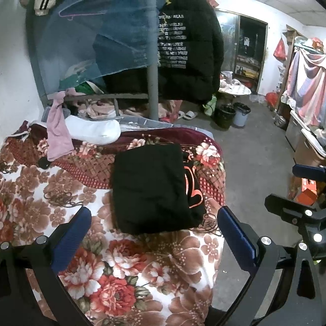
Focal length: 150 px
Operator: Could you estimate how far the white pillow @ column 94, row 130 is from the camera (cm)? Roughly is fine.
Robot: 72 cm
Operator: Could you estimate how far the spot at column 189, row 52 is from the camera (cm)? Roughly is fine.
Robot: 55 cm
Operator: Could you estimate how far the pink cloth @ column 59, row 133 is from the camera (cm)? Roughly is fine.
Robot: 74 cm
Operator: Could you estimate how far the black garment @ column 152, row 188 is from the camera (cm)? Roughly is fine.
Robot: 45 cm
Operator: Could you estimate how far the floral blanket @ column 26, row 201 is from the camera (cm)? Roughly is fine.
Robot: 49 cm
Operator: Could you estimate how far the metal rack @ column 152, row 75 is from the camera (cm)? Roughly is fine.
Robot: 63 cm
